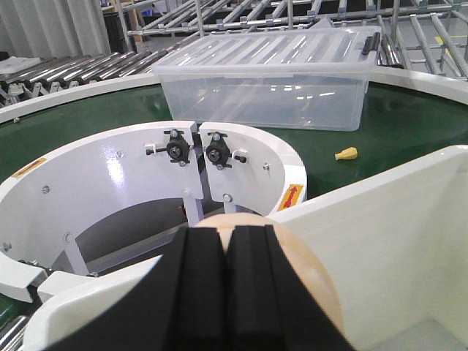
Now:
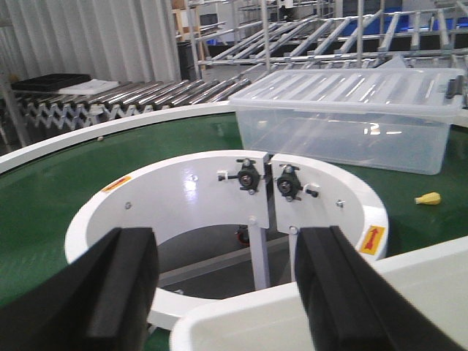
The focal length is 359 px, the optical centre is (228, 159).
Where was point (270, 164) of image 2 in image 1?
[199, 134]
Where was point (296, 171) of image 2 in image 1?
[224, 138]
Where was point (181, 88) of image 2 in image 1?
[110, 61]
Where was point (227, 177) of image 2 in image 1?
[156, 150]
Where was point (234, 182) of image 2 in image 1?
[163, 155]
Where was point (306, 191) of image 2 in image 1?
[235, 157]
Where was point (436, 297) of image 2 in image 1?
[328, 247]
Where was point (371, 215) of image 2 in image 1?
[292, 174]
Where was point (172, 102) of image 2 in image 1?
[101, 76]
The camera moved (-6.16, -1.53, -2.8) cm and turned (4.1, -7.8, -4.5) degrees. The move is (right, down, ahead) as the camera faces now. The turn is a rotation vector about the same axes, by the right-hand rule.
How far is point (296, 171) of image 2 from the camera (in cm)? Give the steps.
Same point in image 1: (224, 138)
Lens distortion: small
Corrected for the turn = (224, 138) rotated by (-4.1, 7.8, 4.5) degrees = (274, 165)
Shift in x = 274 - 296 = -22 px
Pixels from centre = 274 - 228 = 46 px
Depth = (focal length × move right - pixels from centre × move ahead) / shift = (359 × (-6.16) - 46 × (-2.8)) / (-22) = (-2211.44 - (-128.8)) / (-22) = -2082.64 / (-22) = 94.7 cm
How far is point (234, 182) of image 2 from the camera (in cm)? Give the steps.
Same point in image 1: (163, 155)
Lens distortion: small
Corrected for the turn = (163, 155) rotated by (-4.1, 7.8, 4.5) degrees = (212, 177)
Shift in x = 212 - 234 = -22 px
Pixels from centre = 212 - 228 = -16 px
Depth = (focal length × move right - pixels from centre × move ahead) / shift = (359 × (-6.16) - (-16) × (-2.8)) / (-22) = (-2211.44 - 44.8) / (-22) = -2256.24 / (-22) = 102.6 cm
